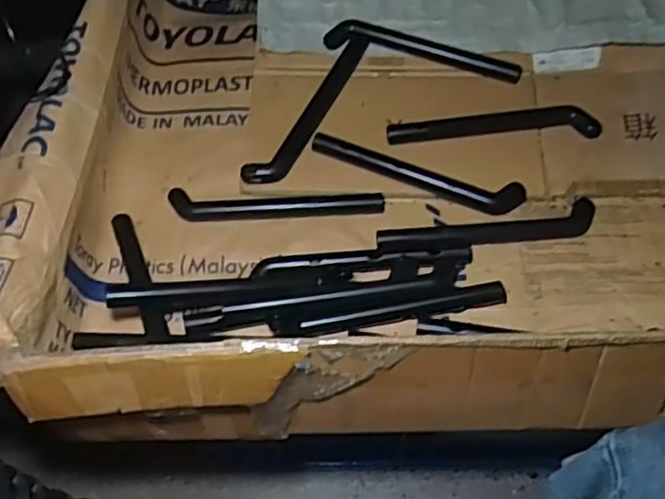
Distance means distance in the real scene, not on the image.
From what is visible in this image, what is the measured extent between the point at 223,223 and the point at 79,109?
7.50 inches

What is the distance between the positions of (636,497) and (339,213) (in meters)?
0.431

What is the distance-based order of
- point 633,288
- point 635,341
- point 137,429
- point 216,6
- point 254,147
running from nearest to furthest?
point 635,341 < point 137,429 < point 633,288 < point 254,147 < point 216,6

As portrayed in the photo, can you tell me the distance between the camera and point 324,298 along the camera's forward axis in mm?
685

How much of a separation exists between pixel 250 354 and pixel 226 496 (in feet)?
1.232

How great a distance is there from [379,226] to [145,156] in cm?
28.4

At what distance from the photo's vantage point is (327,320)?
68.6 centimetres

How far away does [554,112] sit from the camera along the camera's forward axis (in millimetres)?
794

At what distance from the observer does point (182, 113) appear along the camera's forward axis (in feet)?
2.755

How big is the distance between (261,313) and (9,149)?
11.52 inches

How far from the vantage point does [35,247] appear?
0.622m

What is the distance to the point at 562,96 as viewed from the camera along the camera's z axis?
0.812m

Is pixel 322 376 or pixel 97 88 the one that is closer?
pixel 322 376

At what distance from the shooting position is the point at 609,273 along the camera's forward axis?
0.717 metres

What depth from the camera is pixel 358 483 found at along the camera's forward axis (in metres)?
0.843

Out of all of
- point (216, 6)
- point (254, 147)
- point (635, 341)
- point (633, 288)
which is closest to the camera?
point (635, 341)

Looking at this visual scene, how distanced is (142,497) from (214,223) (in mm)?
358

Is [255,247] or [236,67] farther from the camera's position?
[236,67]

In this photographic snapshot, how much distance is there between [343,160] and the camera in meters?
0.769

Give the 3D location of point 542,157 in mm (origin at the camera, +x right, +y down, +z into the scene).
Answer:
(241, -106, 781)

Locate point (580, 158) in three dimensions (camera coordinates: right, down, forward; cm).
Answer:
(28.3, -10.4, 77.5)

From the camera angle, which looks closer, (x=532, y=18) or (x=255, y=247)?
(x=255, y=247)

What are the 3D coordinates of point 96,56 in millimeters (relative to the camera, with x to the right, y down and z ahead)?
(-252, -206, 724)
